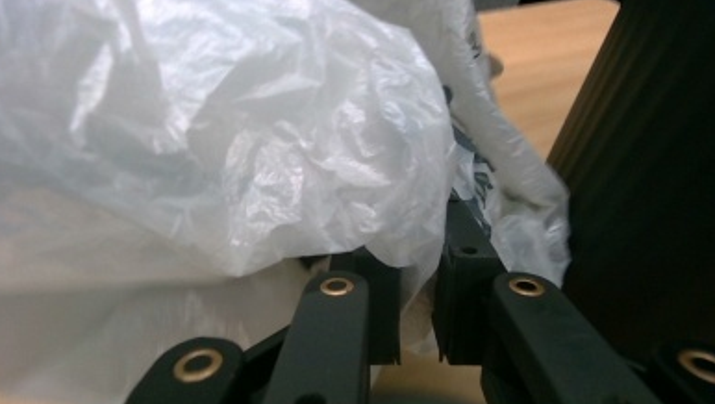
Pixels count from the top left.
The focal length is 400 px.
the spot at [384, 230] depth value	3.3 inches
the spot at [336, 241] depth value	3.4 inches
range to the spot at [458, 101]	5.5 inches
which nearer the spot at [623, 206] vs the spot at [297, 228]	the spot at [297, 228]
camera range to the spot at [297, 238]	3.4 inches
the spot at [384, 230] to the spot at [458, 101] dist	3.0 inches
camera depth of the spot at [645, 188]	4.5 inches
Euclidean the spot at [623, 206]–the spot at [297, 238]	4.0 inches
